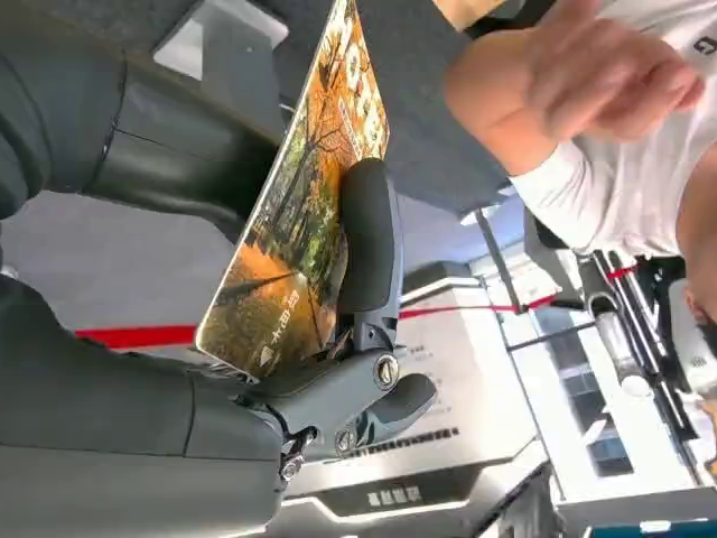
Q: What distance is pixel x=469, y=159 from the camera at (m)?
A: 3.10 m.
Q: Given pixel x=108, y=226 and pixel x=575, y=163, return the one closer to the camera.
A: Pixel x=575, y=163.
Q: is pixel x=407, y=189 more distant from the lens than pixel x=415, y=489
A: Nope.
Q: Out of pixel x=63, y=209 and pixel x=574, y=418, which is closer in?
A: Pixel x=63, y=209.
Q: Next, the distance between pixel x=63, y=209 and pixel x=469, y=159. (in m)
A: 2.30 m.
Q: Find the real distance, not the image one, between pixel x=575, y=163 and pixel x=415, y=489. (in m)
A: 5.33 m.
Q: Measure pixel x=108, y=226 to pixel x=574, y=418, straight line. (in m)
A: 4.89 m.
